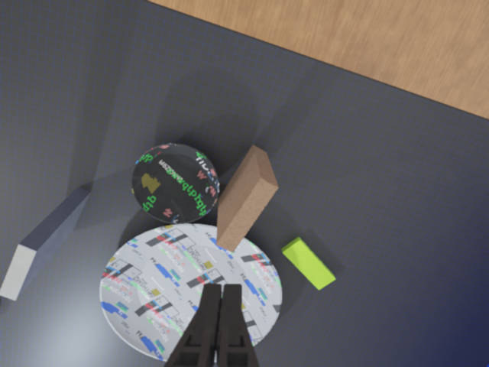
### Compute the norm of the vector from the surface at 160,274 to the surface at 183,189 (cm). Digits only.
15

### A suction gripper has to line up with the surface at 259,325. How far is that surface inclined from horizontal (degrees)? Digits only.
27

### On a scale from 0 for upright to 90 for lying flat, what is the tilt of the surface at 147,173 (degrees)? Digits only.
45

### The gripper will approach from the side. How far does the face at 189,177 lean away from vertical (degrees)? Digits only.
90

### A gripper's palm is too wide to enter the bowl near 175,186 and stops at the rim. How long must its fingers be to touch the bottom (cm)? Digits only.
3

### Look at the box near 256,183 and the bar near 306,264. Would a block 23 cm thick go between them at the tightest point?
no

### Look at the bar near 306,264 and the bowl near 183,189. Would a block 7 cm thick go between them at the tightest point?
yes

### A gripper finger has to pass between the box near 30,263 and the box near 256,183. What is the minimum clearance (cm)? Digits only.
18

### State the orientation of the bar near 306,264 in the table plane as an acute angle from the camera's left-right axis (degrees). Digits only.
50

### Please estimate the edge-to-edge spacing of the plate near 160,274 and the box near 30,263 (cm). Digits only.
7

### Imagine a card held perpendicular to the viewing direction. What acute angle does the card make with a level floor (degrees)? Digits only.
24

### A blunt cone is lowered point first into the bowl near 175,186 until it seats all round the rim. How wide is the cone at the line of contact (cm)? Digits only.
11

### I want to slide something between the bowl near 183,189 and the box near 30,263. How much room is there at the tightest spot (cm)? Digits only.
7

